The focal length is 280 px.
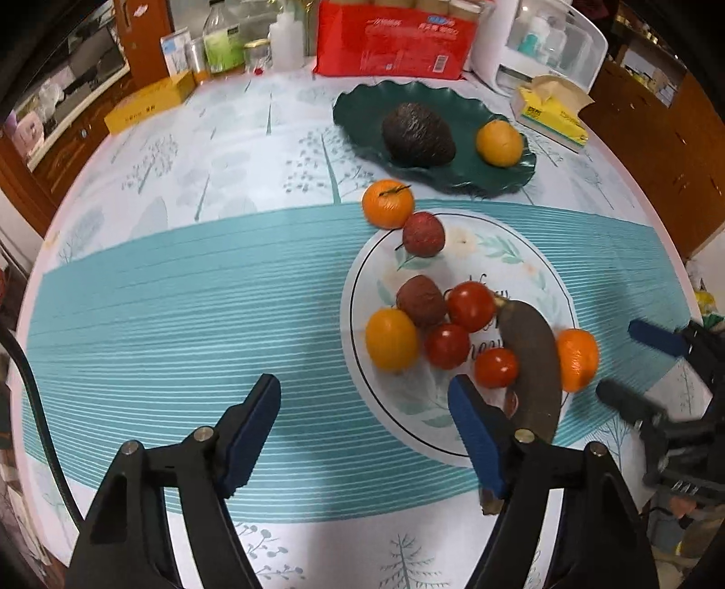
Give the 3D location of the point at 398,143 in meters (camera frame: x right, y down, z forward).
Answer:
(0.032, -0.142, 0.210)

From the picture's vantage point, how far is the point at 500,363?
14.9 centimetres

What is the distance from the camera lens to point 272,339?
0.563ft

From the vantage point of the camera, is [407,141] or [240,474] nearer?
[240,474]

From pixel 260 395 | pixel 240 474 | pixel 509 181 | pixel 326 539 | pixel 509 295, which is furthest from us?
pixel 509 181

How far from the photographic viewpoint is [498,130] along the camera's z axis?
21.9 cm

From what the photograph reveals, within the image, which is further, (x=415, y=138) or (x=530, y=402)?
(x=415, y=138)

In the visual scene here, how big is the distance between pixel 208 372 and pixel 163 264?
0.348 feet

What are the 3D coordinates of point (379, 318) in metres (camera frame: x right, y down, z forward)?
(0.011, 0.006, 0.155)

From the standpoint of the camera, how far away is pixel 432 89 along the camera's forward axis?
0.994ft

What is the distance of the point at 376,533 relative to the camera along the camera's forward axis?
0.416 feet

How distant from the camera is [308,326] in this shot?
6.97 inches

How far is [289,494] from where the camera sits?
0.440 feet

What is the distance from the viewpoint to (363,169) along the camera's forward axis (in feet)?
0.79

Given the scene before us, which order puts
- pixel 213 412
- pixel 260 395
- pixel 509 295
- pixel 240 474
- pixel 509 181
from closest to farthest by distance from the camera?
pixel 240 474
pixel 260 395
pixel 213 412
pixel 509 295
pixel 509 181

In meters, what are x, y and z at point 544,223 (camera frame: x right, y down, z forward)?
(0.192, -0.088, 0.236)

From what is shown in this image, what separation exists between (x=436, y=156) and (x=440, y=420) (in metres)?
0.21

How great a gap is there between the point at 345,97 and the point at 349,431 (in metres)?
0.34

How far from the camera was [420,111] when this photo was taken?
19.9cm

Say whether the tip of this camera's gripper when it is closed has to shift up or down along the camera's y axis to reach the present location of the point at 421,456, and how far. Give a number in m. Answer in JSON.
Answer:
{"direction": "down", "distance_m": 0.056}

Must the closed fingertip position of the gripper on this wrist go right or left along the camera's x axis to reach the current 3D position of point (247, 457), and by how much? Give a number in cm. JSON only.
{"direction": "left", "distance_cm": 3.6}

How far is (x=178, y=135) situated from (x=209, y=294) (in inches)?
11.33

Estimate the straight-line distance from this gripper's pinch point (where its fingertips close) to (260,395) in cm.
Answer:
5.2

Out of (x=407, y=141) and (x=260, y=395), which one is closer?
(x=260, y=395)

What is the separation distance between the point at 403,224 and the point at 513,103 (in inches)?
16.82

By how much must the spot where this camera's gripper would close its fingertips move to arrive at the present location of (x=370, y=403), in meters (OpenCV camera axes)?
(0.006, 0.023, 0.030)

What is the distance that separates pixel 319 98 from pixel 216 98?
188mm
